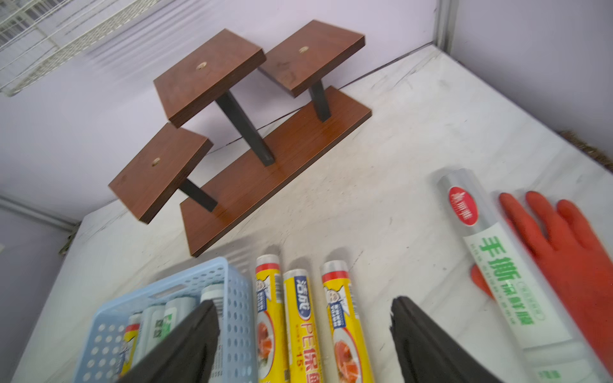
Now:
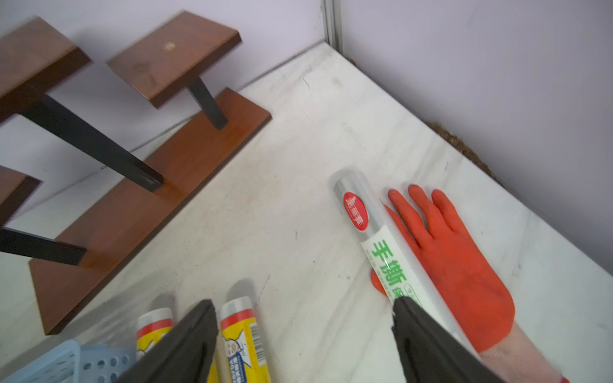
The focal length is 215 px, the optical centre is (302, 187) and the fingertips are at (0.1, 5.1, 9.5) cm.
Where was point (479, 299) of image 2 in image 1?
out of view
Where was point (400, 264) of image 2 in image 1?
[514, 262]
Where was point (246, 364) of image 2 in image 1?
[345, 312]
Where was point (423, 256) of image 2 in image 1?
[539, 264]
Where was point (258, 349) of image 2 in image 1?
[353, 305]
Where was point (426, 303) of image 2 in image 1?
[544, 305]
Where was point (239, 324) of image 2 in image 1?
[339, 280]
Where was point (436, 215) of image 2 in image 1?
[561, 225]
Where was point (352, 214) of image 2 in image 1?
[458, 208]
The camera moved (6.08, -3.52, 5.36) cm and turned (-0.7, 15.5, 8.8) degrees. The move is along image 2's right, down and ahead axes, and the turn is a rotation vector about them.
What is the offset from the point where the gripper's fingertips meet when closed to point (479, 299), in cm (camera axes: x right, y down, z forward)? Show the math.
In image 1: out of view, so can't triangulate
Depth by eye: about 23.5 cm
Right of the camera: about 19.3 cm
Down from the camera: about 11.4 cm
Offset = (right, down, depth) - fingertips = (19.3, 11.4, 23.5) - (0.1, 5.1, 9.5) = (19.2, 6.3, 14.0) cm
Would the fingertips close on that exact spot? no
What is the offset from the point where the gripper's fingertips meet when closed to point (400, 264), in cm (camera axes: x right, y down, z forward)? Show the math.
In image 1: (514, 262)
Lens distortion: small
Corrected for the turn = (514, 262) rotated by (0.7, -15.5, -8.8) degrees = (428, 222)
Disparity in y = 222 - 264 = -42 px
Pixels from centre = 222 - 187 = 35 px
Depth = (focal length * move down - pixels from centre * move ahead) / disparity = (215 * (-3.52) - 35 * 5.36) / (-42) = (-756.8 - 187.6) / (-42) = -944.4 / (-42) = 22.5 cm
Right of the camera: about 10.3 cm
Down from the camera: about 7.5 cm
Offset = (right, down, depth) - fingertips = (10.3, 7.5, 22.5) - (0.1, 5.1, 9.5) = (10.2, 2.4, 13.0) cm
Would the fingertips close on that exact spot? no
